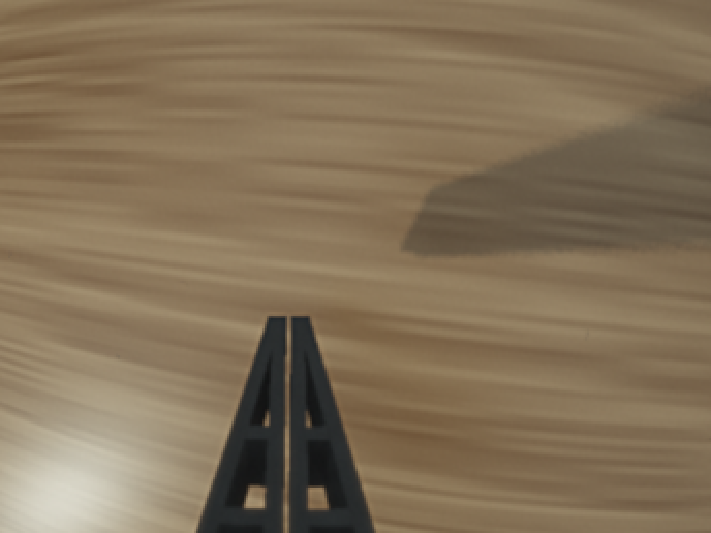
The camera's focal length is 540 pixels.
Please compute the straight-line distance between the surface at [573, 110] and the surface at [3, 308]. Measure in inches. 6.9 in
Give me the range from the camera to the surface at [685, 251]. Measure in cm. 11.7 cm
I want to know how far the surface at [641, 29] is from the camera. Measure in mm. 113 mm
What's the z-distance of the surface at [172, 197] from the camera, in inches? 5.3 in
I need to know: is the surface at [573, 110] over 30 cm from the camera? nope
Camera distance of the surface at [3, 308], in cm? 14.8 cm
